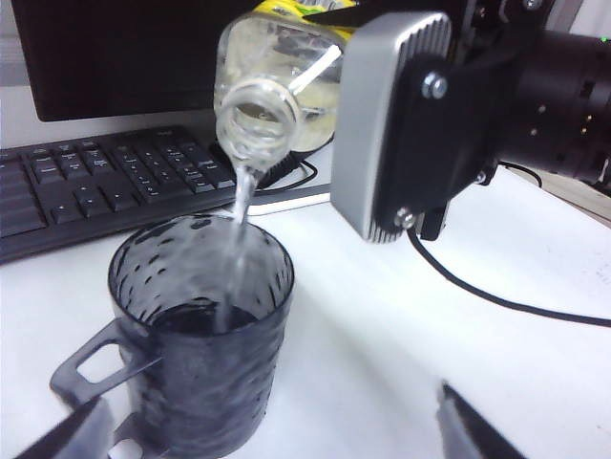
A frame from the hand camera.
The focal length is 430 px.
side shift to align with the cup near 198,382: Left: 1.5 in
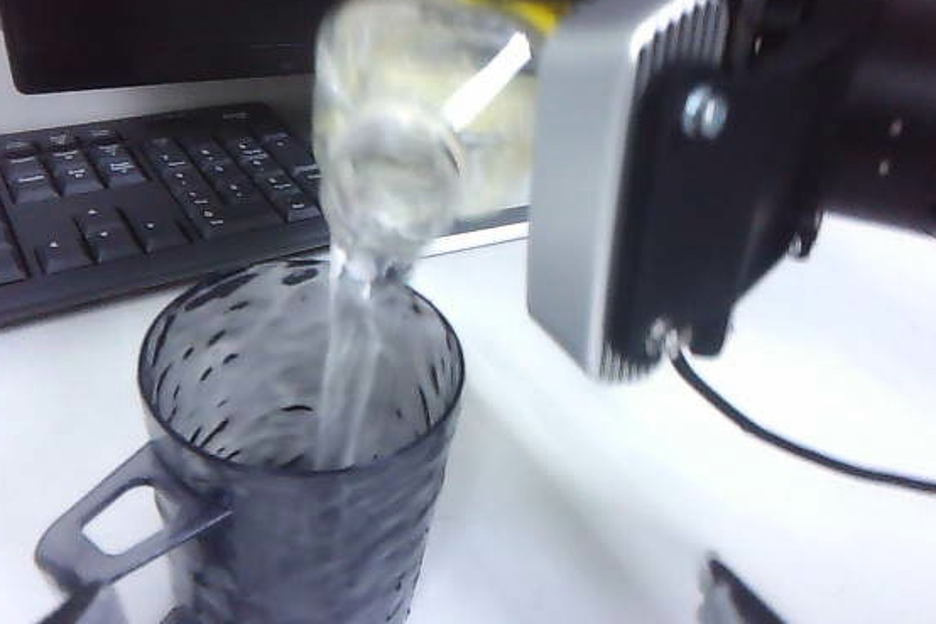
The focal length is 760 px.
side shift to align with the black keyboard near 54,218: Left: 6.8 in
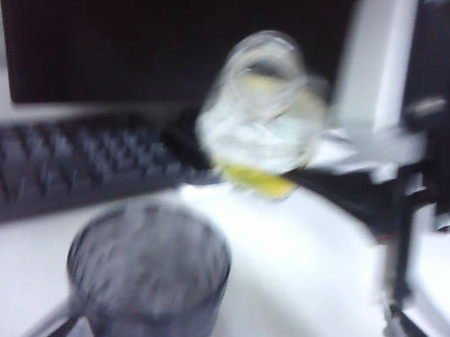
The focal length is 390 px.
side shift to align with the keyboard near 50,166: Left: 7.2 in
